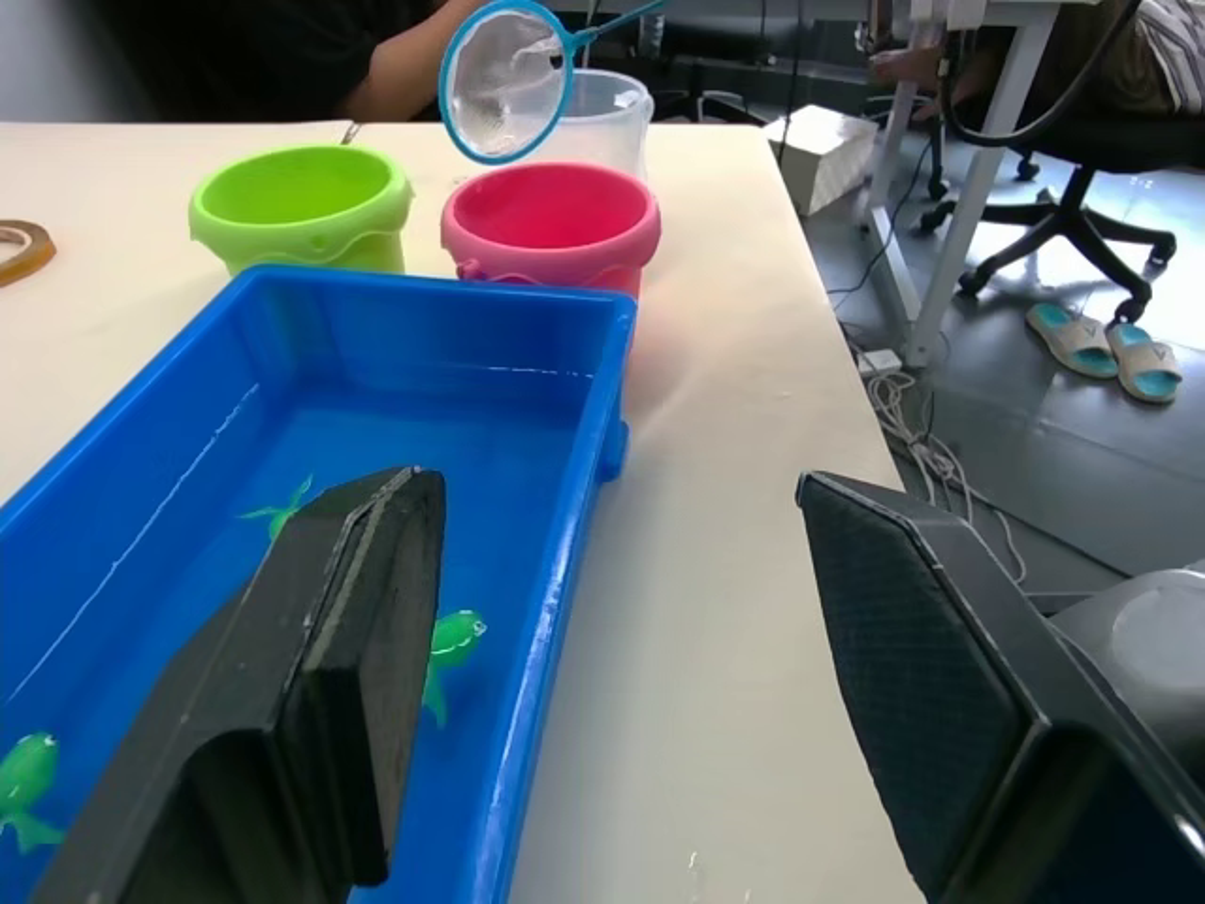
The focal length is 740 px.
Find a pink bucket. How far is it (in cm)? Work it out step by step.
Location: (578, 206)
Opposite edges: (442, 211), (659, 235)
Size in the image = sqrt((659 - 442)**2 + (235 - 211)**2) = 218 px
Real size ~ 10.2 cm
Distance = focal length * real size / size in the image = 740 * 10.2 / 218 = 34.6 cm
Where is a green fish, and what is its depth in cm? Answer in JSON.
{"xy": [34, 758], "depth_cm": 20.0}
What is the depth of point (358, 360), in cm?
35.3
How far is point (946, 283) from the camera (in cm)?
135.4
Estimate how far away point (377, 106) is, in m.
0.963
